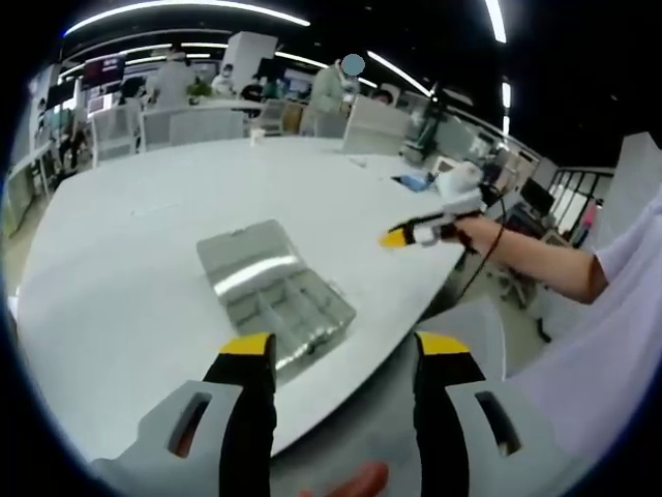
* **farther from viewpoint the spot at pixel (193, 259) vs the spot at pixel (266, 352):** spot at pixel (193, 259)
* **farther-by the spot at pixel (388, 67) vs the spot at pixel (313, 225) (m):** 3.30
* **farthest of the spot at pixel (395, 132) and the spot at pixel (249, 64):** spot at pixel (249, 64)
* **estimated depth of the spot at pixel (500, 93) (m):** 2.87
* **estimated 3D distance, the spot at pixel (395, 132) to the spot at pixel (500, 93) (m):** 3.92
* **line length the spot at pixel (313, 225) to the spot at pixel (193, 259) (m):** 0.31
